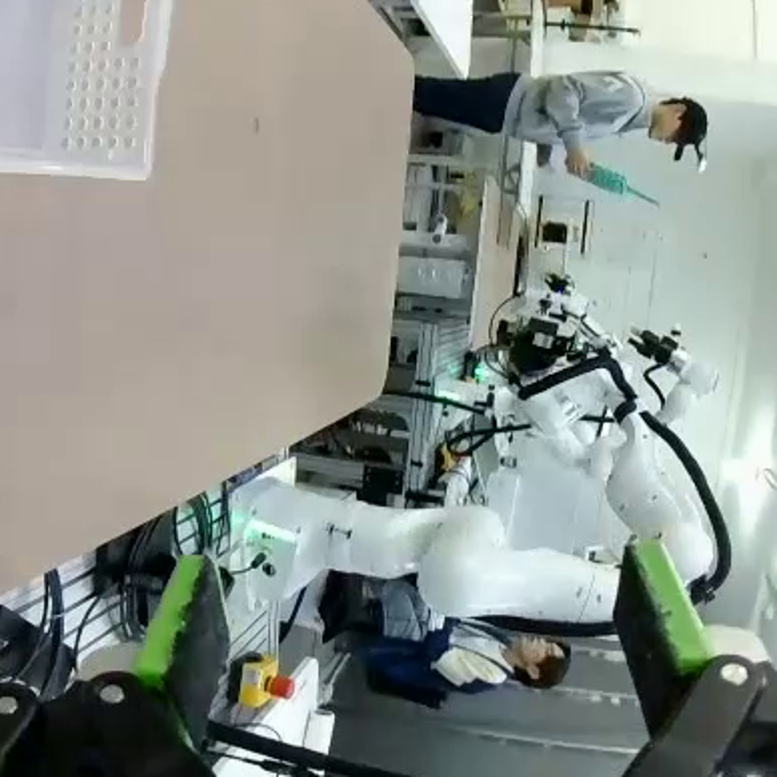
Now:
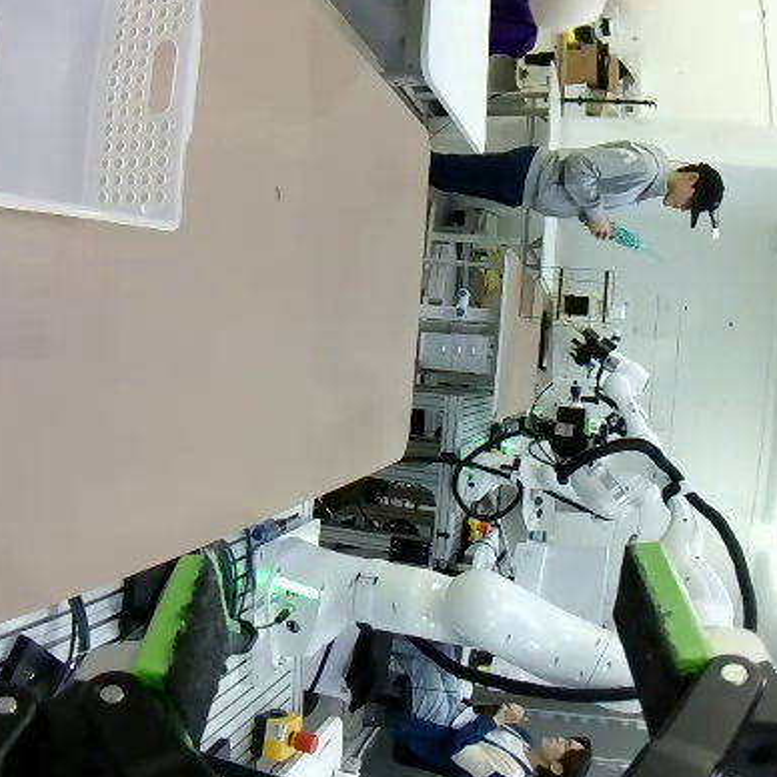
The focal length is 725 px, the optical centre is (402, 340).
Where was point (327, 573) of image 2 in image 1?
[303, 515]
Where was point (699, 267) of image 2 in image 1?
[679, 198]
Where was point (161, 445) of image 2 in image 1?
[132, 404]
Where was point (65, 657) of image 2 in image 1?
[38, 621]
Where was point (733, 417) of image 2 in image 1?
[707, 350]
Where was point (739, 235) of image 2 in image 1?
[721, 167]
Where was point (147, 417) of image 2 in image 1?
[117, 376]
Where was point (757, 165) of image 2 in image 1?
[741, 100]
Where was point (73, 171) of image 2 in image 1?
[32, 114]
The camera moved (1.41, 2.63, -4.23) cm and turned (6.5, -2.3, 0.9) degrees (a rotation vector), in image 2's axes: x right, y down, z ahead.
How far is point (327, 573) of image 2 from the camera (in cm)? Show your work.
Match in image 1: (303, 515)
Lens distortion: too large to triangulate
Estimated depth: about 110.5 cm
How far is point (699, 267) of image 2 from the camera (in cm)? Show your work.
Match in image 1: (679, 198)
Lens distortion: too large to triangulate
Estimated depth: about 465.9 cm
